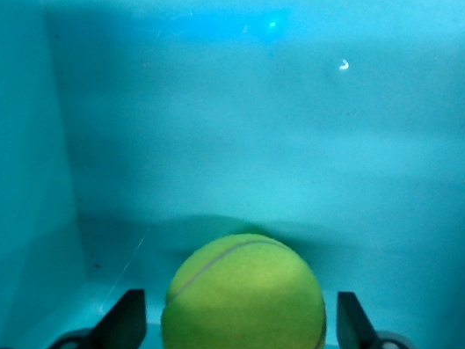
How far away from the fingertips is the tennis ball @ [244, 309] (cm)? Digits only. 4
